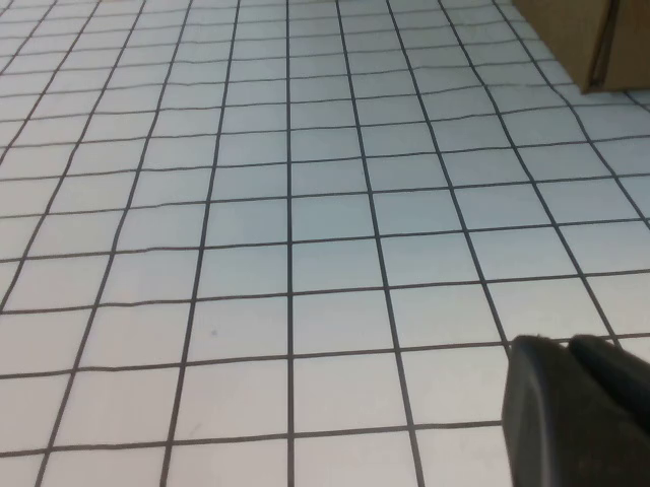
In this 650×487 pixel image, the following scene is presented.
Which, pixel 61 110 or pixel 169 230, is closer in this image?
pixel 169 230

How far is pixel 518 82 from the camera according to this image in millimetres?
462

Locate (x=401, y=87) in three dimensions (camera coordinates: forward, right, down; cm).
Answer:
(46.9, 5.6, -12.3)

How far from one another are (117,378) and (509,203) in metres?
0.23

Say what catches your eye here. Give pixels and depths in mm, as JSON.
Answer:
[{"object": "box", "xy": [594, 42], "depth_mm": 419}, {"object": "white grid-lined table", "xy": [306, 233], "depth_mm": 344}]

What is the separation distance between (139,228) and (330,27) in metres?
0.30

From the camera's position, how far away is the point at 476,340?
11.06 inches

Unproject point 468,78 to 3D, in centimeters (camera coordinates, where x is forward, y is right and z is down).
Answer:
(47.2, 10.7, -13.1)

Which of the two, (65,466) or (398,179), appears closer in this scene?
(65,466)

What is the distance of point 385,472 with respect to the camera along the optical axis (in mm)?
236

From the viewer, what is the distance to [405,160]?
0.39 m

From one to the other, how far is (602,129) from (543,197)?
3.50 inches

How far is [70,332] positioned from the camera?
299 millimetres

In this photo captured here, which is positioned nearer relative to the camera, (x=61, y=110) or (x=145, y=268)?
(x=145, y=268)

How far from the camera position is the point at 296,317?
29.8 cm

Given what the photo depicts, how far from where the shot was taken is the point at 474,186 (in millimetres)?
370

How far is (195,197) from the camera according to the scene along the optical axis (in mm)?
377

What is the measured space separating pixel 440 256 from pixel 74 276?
0.634 feet
